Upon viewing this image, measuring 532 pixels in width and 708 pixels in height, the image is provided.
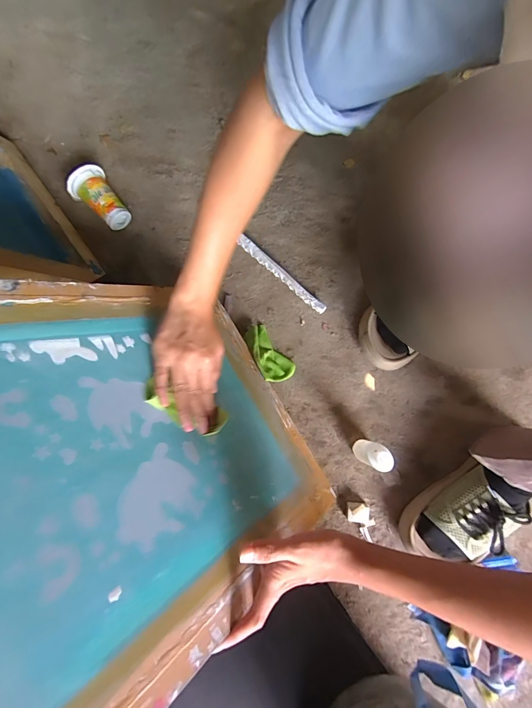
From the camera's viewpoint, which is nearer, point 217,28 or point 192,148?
point 192,148

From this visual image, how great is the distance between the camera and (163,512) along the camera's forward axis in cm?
31.3

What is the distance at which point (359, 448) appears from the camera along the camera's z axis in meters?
0.485

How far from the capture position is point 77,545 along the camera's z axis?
255mm

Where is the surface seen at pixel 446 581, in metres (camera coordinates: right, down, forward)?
(0.138, 0.174, 0.262)

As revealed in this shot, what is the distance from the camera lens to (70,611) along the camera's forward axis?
0.233m

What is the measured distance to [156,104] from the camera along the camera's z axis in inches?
27.05

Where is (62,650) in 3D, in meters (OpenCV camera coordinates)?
(-0.130, 0.190, 0.219)

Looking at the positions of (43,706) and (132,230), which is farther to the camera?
(132,230)

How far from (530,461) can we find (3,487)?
434 mm

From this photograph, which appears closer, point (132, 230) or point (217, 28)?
point (132, 230)

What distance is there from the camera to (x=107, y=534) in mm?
272

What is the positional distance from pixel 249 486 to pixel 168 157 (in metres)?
0.611

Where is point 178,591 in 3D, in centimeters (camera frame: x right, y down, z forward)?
(-7.2, 19.5, 28.2)

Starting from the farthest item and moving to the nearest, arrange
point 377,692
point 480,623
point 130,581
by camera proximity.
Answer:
point 377,692, point 130,581, point 480,623

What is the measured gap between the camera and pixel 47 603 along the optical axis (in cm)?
22.6

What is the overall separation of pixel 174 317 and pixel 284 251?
28.2 cm

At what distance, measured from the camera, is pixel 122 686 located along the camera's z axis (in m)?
0.230

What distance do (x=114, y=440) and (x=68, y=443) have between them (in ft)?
0.131

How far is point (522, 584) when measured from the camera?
246 mm

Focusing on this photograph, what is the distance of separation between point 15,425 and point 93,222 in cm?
47.8

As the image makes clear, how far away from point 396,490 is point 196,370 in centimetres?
35.2

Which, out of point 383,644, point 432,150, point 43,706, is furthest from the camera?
point 432,150
